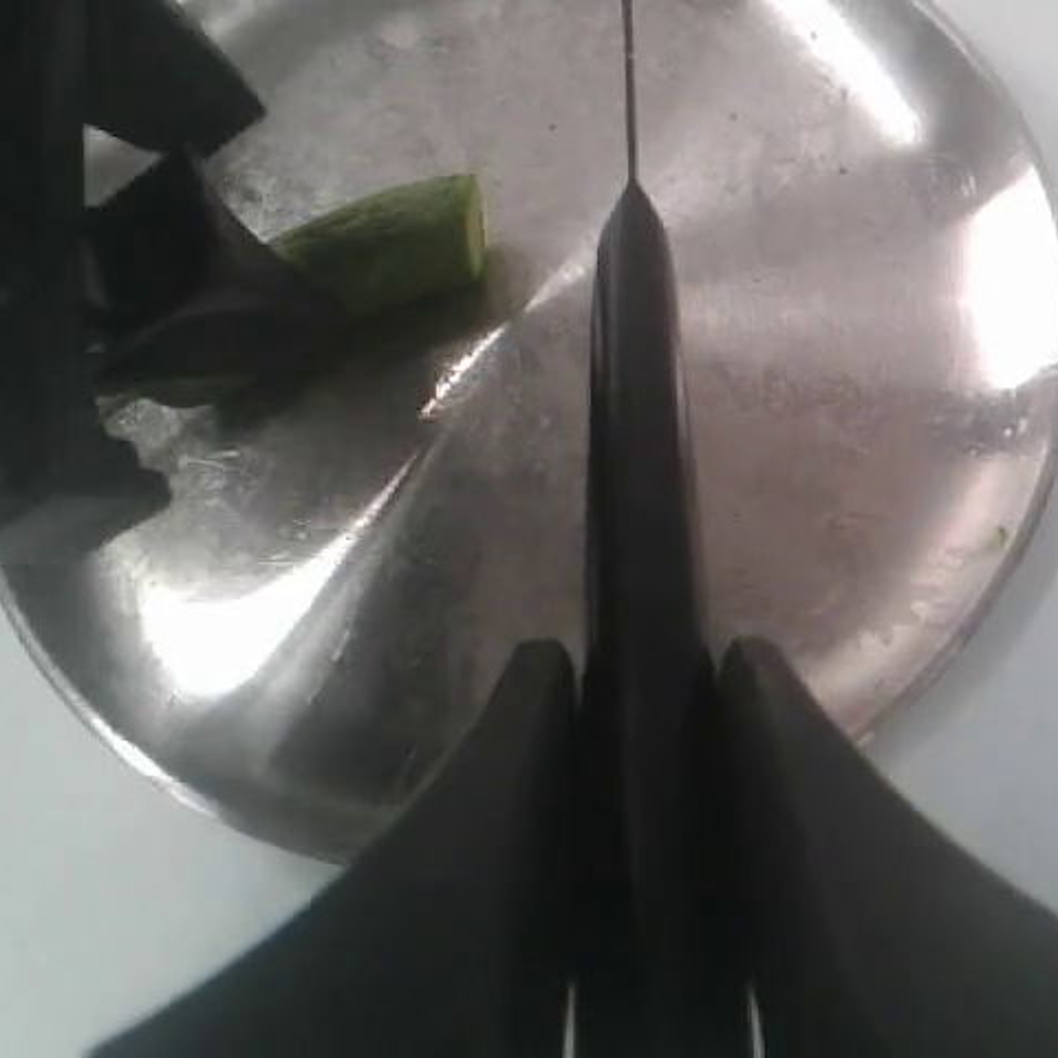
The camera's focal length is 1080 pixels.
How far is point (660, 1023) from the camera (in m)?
0.096
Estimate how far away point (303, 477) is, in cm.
26.3
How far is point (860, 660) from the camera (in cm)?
23.3
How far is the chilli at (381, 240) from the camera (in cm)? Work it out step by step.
Physical size: about 2.7 cm
Opposite edges: (369, 196), (400, 304)
Apparent size = sqrt((400 - 369)^2 + (304 - 196)^2) = 112 px
Depth = focal length * physical size / apparent size = 1080 * 2.7 / 112 = 26.0 cm
